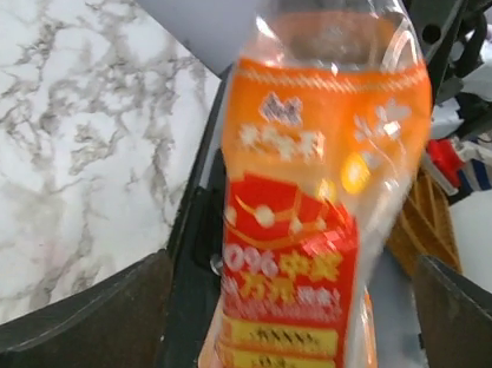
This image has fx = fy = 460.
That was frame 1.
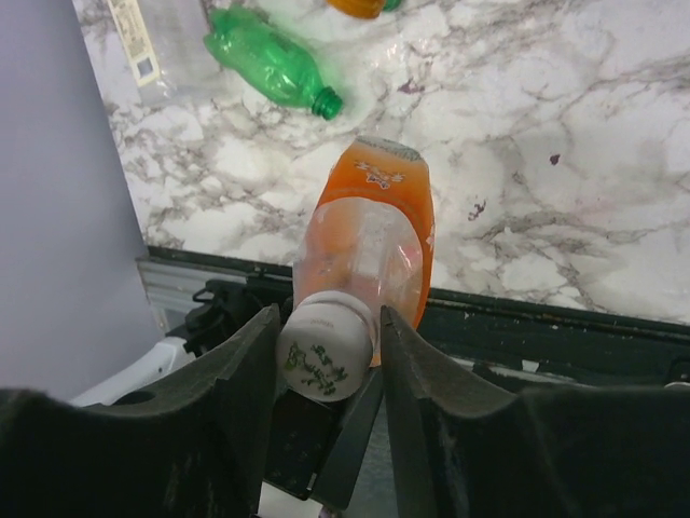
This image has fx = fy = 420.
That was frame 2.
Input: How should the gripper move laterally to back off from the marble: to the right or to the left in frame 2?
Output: Left.
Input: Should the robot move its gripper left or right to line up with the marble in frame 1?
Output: Left.
